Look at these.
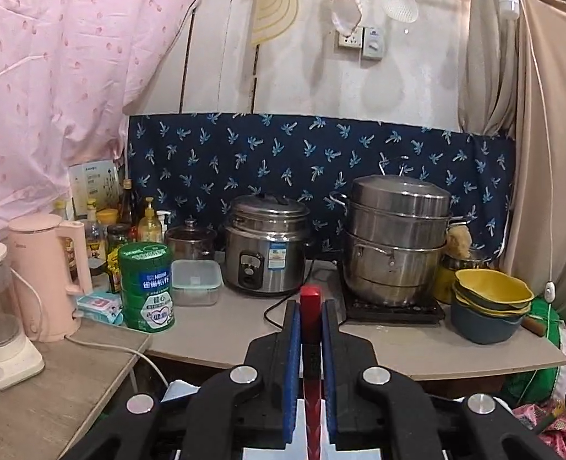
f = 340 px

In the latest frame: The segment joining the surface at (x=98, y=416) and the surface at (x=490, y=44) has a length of 1540 millimeters.
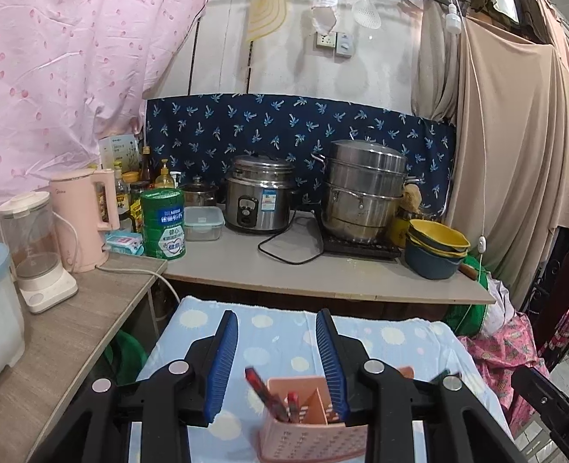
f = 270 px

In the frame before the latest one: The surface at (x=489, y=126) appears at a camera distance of 1046 millimeters.
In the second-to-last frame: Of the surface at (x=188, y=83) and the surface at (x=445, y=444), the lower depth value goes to the surface at (x=445, y=444).
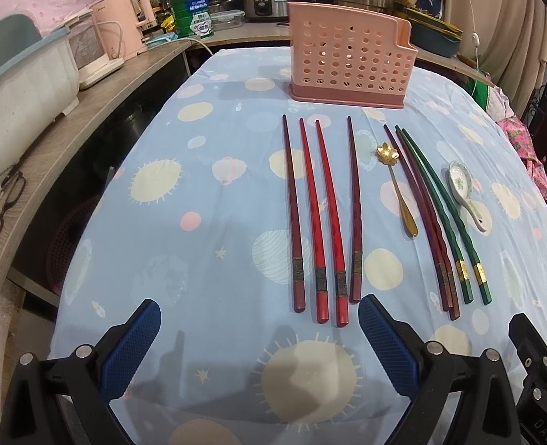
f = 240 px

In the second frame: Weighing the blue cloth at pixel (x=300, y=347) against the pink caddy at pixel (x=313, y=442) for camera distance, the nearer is the pink caddy.
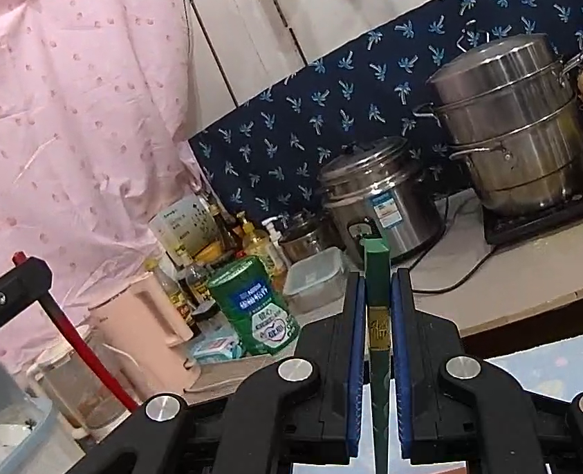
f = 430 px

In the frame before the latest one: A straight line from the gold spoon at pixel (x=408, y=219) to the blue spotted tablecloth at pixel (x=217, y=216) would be 171 millimeters long.
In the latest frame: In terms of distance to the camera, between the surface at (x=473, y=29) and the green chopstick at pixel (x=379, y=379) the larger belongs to the surface at (x=473, y=29).
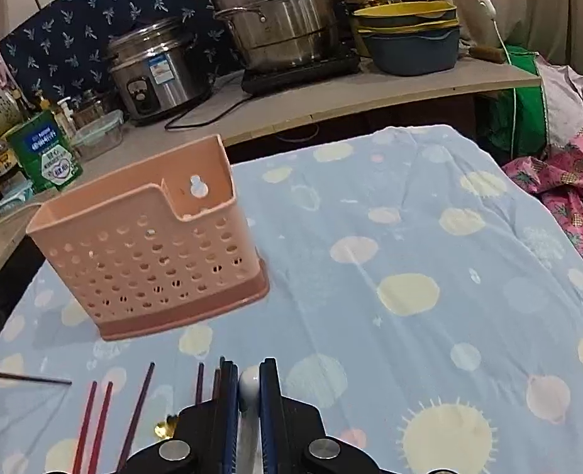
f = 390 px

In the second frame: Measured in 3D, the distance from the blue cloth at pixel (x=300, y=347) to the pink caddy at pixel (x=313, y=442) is 262 millimeters.
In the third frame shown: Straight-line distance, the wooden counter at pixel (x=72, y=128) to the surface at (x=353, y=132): 417 millimeters.
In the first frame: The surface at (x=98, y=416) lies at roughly 437 millimeters from the camera.
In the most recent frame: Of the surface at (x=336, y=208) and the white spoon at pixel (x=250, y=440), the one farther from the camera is the surface at (x=336, y=208).
